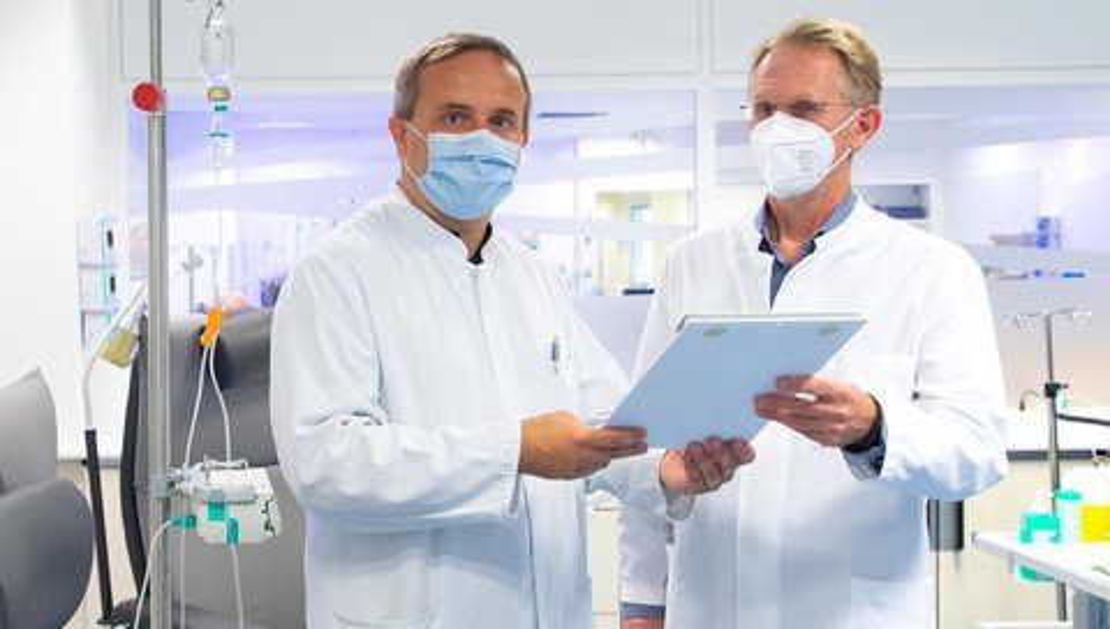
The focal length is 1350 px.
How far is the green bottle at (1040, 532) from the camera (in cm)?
289.5
